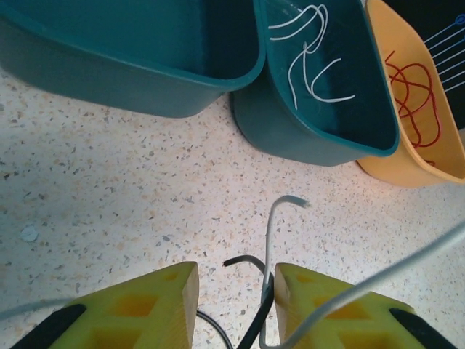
Tell me whether the hand should shift up or down, as the wrist camera sees it, to point at the teal tray near (216,51). Return JSON. Answer: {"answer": "up"}
Compared with the jaws, is the teal tray near (216,51) on the left or the right? Return JSON. Answer: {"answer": "left"}
Compute the distance along the gripper's forward axis from the finger tips to the teal tray near (216,51). I need it in m. Return JSON. Answer: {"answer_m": 0.182}
